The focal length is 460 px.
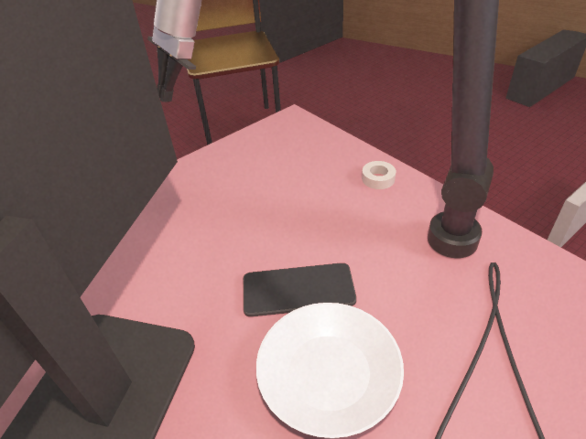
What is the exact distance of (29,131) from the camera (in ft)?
1.267

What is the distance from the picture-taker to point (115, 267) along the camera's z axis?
0.703m

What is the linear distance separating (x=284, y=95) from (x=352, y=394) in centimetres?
253.9

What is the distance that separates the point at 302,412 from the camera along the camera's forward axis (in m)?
0.511

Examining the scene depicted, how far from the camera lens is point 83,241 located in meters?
0.472

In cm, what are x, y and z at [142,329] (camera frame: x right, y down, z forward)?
(-20.0, 14.7, 60.5)

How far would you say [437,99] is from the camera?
2.726 meters

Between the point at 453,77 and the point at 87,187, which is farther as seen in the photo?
the point at 453,77

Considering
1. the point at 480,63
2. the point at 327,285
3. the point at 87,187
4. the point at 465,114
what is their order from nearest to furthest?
the point at 87,187
the point at 480,63
the point at 465,114
the point at 327,285

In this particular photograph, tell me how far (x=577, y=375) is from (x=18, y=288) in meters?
0.593

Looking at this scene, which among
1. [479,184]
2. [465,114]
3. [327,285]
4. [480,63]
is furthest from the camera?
[327,285]

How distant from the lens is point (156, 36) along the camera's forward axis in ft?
2.401

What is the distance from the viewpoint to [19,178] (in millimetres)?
382

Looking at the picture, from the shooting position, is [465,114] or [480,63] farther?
[465,114]

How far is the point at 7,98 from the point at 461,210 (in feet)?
1.738

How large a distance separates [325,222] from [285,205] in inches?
3.24

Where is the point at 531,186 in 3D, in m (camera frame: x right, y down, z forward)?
(1.100, -0.154, 2.101)

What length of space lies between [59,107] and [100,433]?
35.3cm

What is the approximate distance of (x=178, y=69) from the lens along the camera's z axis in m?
0.738

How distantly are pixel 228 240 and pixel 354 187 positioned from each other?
245mm

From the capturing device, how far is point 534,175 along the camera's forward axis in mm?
2158

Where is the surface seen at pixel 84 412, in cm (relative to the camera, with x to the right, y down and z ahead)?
(-22.7, 21.0, 49.6)

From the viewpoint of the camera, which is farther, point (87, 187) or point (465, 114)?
point (465, 114)
